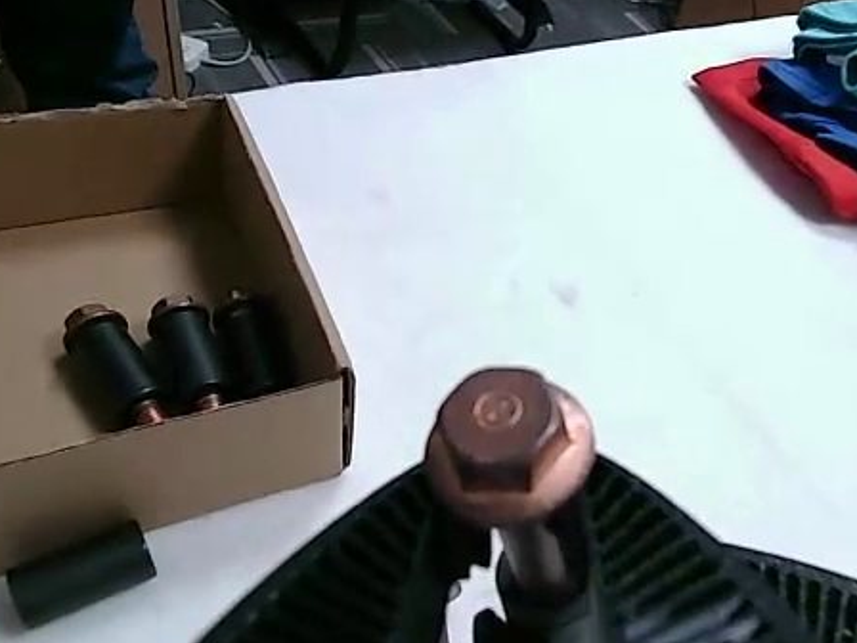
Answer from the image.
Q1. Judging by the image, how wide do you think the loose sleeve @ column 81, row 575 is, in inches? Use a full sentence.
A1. The true width of the loose sleeve @ column 81, row 575 is 0.7 in.

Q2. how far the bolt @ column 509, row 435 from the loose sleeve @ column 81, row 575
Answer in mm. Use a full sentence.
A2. Going straight from the bolt @ column 509, row 435 to the loose sleeve @ column 81, row 575 covers 205 mm.

